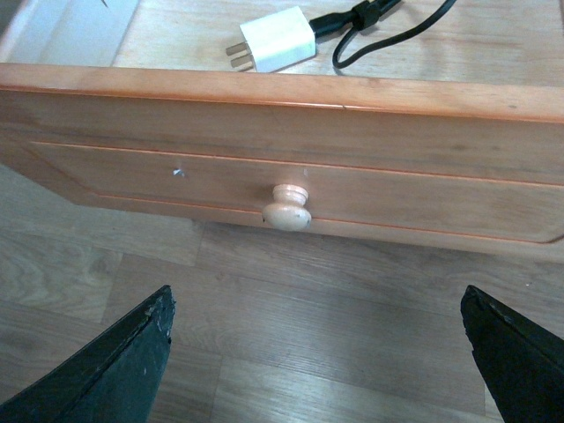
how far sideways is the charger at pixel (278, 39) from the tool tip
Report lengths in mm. 12 millimeters to the left
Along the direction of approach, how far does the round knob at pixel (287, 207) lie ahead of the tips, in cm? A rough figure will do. 7 centimeters
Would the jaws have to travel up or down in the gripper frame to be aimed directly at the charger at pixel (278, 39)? Up
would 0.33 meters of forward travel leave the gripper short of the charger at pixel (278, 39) No
